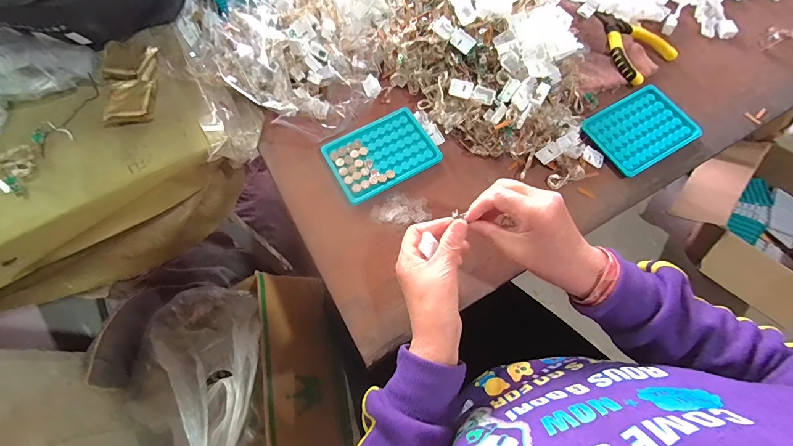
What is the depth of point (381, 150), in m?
0.459
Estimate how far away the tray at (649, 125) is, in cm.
47.6
